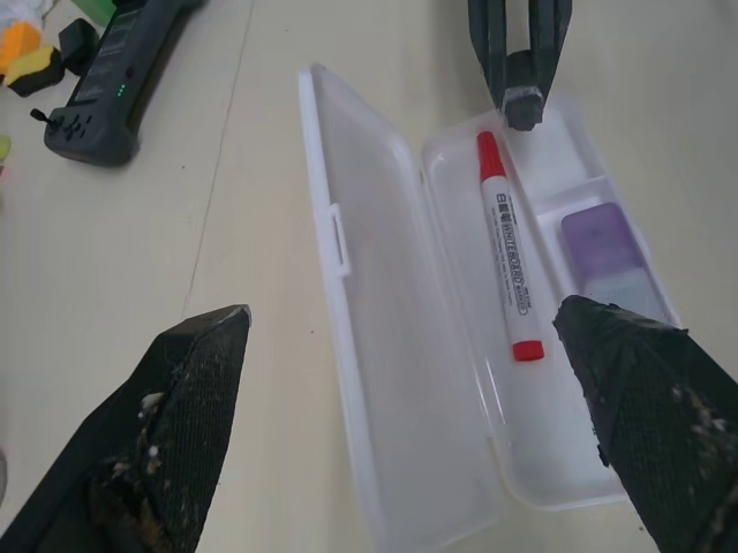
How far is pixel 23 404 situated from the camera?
35.3 cm

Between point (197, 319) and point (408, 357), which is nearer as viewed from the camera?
point (197, 319)

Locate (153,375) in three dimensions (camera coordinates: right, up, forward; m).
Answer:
(-0.032, -0.014, 0.068)

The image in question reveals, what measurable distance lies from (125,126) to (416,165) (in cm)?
28.3

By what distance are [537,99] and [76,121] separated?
1.269 feet

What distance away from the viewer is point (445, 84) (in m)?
0.299

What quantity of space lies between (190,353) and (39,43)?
68.4 cm

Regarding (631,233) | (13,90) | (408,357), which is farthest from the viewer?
(13,90)

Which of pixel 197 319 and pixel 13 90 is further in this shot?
pixel 13 90

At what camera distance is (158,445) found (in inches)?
2.38

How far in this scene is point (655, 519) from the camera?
0.069 m

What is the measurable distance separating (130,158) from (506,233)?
0.346 meters

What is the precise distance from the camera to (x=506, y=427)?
0.212 metres

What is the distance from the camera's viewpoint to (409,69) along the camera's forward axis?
1.030ft

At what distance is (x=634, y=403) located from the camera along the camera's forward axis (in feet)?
0.244

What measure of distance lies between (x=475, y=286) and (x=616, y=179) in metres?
0.093

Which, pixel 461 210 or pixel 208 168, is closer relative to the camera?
pixel 461 210

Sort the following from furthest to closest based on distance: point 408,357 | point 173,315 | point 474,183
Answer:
point 173,315 > point 474,183 > point 408,357

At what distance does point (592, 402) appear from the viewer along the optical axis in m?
0.087

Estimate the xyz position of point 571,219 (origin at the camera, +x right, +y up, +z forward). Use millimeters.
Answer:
(102, 30, 230)

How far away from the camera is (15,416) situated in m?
0.351

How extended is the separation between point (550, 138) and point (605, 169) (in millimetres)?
35

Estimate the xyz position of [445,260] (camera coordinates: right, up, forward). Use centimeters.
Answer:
(4.1, 1.0, 24.8)
